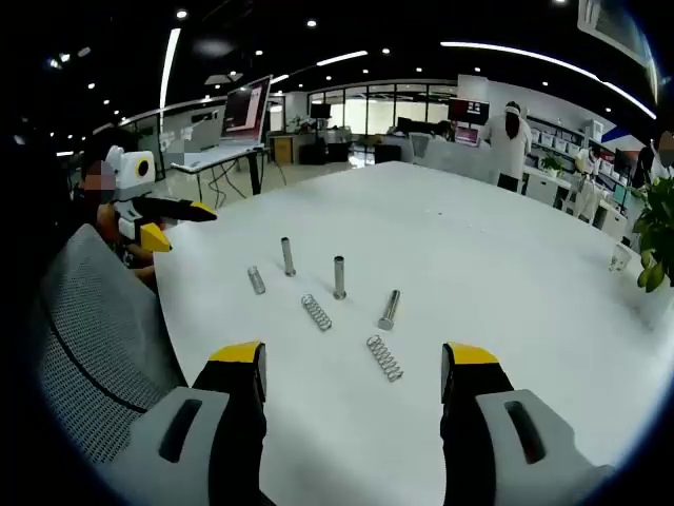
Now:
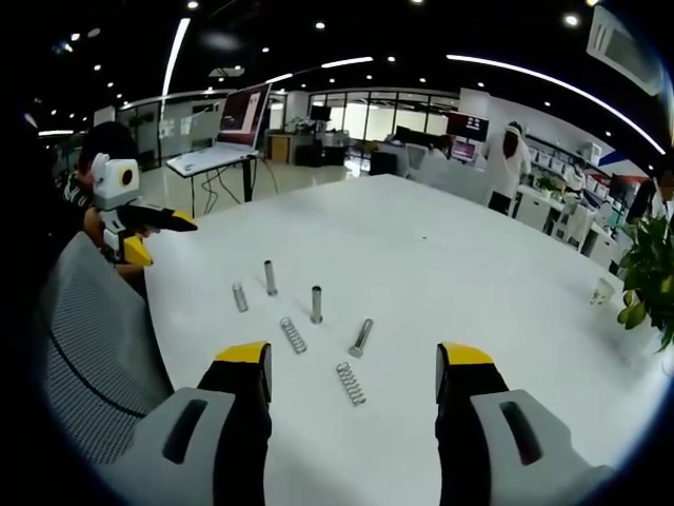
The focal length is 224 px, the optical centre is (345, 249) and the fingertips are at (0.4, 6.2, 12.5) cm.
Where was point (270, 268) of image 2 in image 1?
[287, 246]
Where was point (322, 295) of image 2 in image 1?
[344, 269]
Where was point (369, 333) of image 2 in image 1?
[398, 304]
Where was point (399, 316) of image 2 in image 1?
[426, 287]
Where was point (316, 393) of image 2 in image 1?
[346, 371]
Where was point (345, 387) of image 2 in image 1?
[378, 362]
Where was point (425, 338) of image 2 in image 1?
[452, 311]
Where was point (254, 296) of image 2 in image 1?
[271, 278]
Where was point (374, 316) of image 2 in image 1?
[400, 288]
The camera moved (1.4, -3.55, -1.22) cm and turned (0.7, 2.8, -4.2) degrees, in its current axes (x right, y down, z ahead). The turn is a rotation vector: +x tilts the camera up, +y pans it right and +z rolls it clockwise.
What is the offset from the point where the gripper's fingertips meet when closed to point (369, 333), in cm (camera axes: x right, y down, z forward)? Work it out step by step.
Same point in image 1: (398, 304)
Lens distortion: too large to triangulate
Depth ≈ 28.5 cm
Right of the camera ≈ 3.2 cm
Down from the camera ≈ 11.4 cm
From the fingertips = (right, down, depth) − fingertips = (3.2, 11.4, 28.5) − (0.4, 6.2, 12.5) = (2.8, 5.2, 16.0) cm
Would closing now pinch that exact spot? no
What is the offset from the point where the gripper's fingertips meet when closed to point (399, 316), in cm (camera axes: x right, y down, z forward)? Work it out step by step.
Same point in image 1: (426, 287)
Lens distortion: too large to triangulate
Depth ≈ 31.5 cm
Right of the camera ≈ 8.0 cm
Down from the camera ≈ 10.1 cm
From the fingertips = (right, down, depth) − fingertips = (8.0, 10.1, 31.5) − (0.4, 6.2, 12.5) = (7.6, 3.9, 19.0) cm
Would closing now pinch that exact spot? no
